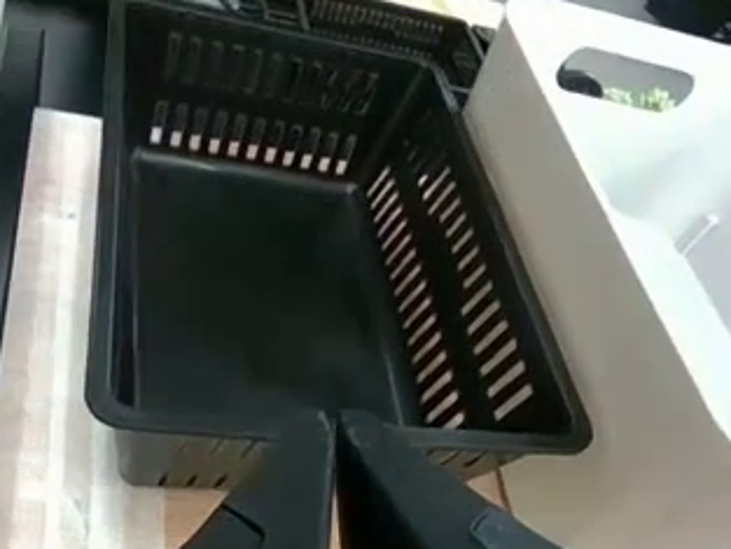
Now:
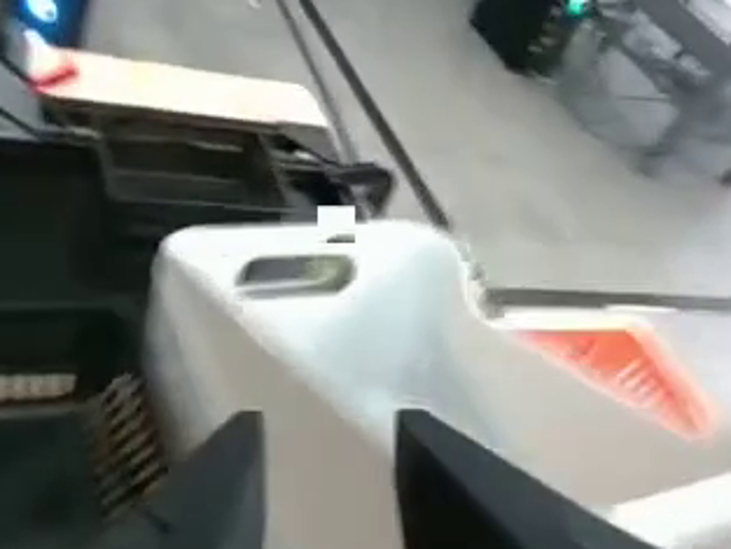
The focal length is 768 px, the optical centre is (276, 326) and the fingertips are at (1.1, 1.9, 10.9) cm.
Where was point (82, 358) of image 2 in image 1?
[372, 123]
